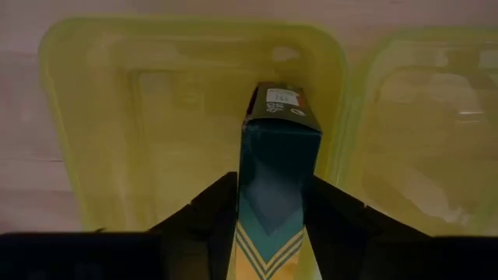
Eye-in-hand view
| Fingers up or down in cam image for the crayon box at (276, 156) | Up. |
